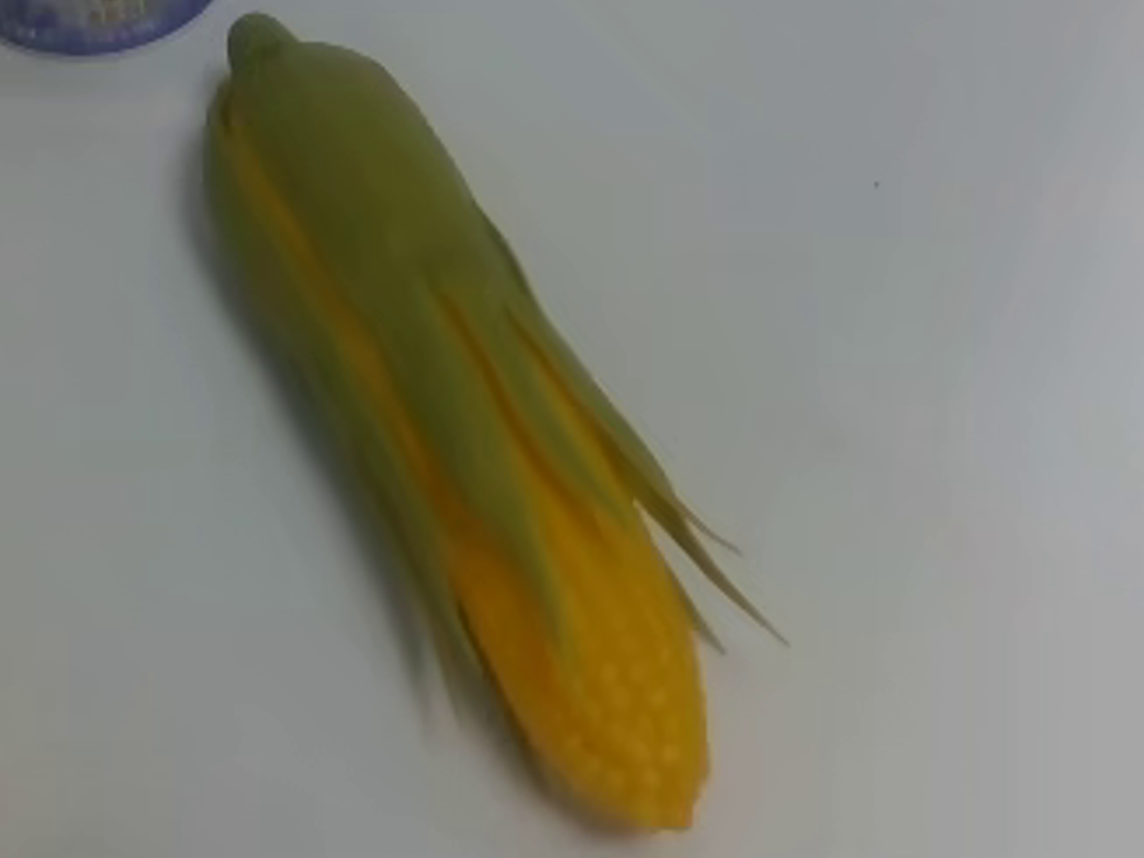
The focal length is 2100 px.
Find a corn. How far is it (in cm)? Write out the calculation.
Pixel: (453, 421)
Edges: (365, 493), (567, 348)
Apparent size = sqrt((567 - 365)^2 + (493 - 348)^2) = 249 px
Real size ≈ 4.9 cm
Distance from the camera = focal length * real size / apparent size = 2100 * 4.9 / 249 = 41.3 cm
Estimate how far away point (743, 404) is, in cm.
44.8
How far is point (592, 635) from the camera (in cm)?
37.5
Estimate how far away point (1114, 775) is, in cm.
39.4
